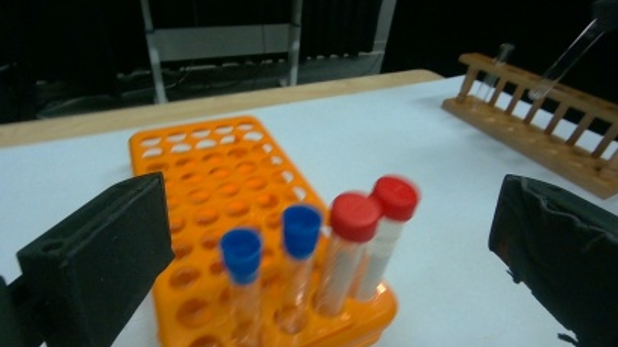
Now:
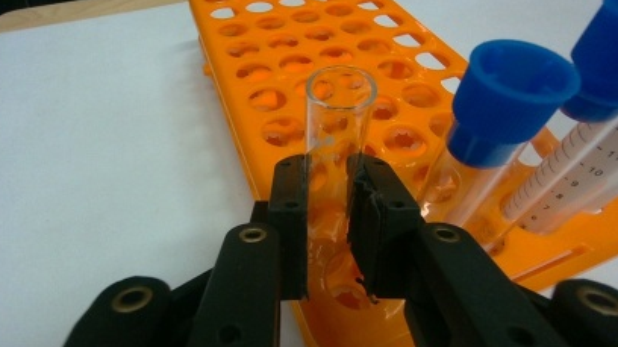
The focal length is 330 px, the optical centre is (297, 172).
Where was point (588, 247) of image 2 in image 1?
[355, 324]
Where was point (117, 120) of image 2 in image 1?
hidden
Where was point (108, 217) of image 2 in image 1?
hidden
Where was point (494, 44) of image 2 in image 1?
[234, 230]
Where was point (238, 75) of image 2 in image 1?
hidden
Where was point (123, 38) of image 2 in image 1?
[73, 160]
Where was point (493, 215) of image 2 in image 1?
[288, 307]
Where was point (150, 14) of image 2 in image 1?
[100, 139]
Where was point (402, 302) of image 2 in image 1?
out of view
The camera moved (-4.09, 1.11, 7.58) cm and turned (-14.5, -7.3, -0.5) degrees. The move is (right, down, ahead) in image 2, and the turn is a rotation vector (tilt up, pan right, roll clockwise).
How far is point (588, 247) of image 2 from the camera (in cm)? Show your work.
Match in image 1: (355, 324)
Lens distortion: small
Without the rotation = (355, 324) rotated by (14.5, 7.3, 0.5) degrees = (392, 235)
Disparity in x = 392 − 588 = -196 px
Pixels from centre = 392 − 297 = 95 px
Depth = (focal length × move right − pixels from centre × move ahead) ÷ disparity = (330 × (-4.09) − 95 × 7.58) ÷ (-196) = (-1349.7 − 720.1) ÷ (-196) = -2069.8 ÷ (-196) = 10.6 cm
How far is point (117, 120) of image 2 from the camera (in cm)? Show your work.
Match in image 1: hidden, so can't triangulate
Depth ≈ 21.2 cm
